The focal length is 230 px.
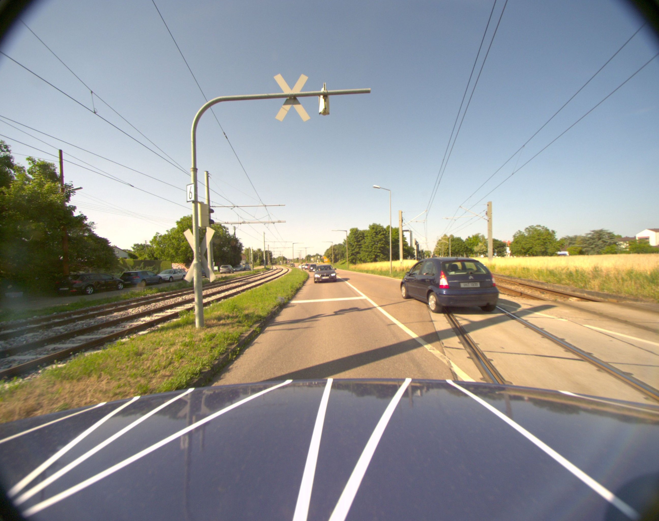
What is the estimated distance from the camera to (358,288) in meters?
14.3

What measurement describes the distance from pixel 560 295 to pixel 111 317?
17.8 meters

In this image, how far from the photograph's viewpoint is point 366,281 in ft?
59.9

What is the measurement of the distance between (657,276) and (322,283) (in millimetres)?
16058

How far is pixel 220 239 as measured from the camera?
55.3 m

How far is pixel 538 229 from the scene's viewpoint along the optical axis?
77.0 m

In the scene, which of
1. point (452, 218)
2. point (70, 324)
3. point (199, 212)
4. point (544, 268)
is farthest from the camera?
point (452, 218)

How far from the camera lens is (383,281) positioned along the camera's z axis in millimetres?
17748

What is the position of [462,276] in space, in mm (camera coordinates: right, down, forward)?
(2879, 288, 5079)

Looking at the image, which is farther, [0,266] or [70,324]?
[0,266]

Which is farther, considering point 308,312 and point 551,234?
point 551,234

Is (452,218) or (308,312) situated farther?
(452,218)

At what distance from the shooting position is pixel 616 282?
8555 mm

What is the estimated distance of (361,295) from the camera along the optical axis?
1114 cm

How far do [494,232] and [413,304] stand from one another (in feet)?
74.6

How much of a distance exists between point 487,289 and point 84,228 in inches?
1010

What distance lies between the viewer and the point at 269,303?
345 inches

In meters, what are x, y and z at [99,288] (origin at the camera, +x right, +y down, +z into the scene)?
(-16.47, 1.84, 16.50)

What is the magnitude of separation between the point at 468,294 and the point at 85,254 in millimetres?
24285

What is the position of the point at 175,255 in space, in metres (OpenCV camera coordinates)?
(-35.96, -1.81, 53.64)

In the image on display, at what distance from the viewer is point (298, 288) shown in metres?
14.0

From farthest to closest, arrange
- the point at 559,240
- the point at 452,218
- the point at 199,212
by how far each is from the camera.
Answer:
1. the point at 559,240
2. the point at 452,218
3. the point at 199,212

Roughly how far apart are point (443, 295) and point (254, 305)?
6.28 metres
